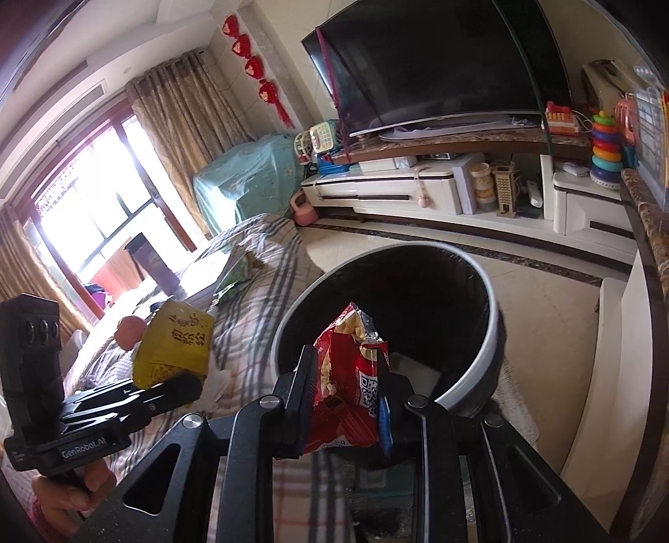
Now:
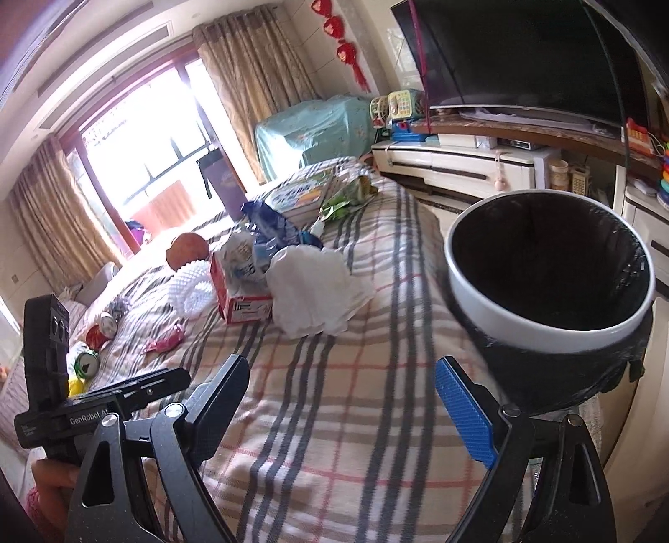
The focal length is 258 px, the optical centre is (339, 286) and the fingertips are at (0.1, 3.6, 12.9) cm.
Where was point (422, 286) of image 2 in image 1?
[259, 372]
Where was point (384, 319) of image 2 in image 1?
[238, 399]
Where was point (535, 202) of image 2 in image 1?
[388, 258]
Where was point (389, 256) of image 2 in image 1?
[248, 342]
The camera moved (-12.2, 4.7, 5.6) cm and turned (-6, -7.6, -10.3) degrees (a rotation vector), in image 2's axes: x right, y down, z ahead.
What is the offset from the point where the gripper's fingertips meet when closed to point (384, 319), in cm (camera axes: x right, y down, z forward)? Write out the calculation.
Match in image 1: (238, 399)
Lens distortion: too large to triangulate
Depth by eye ≈ 19.6 cm
Right of the camera = (x - centre x) * depth / focal length = (384 - 339) * 19.6 / 258 = 3.4 cm
Down from the camera = (y - centre y) * depth / focal length = (319 - 286) * 19.6 / 258 = 2.5 cm
Offset = (right, down, depth) - fingertips = (3.4, 2.5, 19.6) - (0.1, 3.6, 12.9) = (3.3, -1.1, 6.7) cm
Between the fingers? no
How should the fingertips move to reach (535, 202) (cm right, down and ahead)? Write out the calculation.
Match in image 1: (388, 258)
Lens distortion: too large to triangulate
Depth by eye ≈ 21.4 cm
Right of the camera ≈ 21.8 cm
Down from the camera ≈ -9.4 cm
Offset = (right, down, depth) - fingertips = (21.8, -9.4, 21.4) - (0.1, 3.6, 12.9) = (21.7, -13.0, 8.5) cm
Between the fingers? no
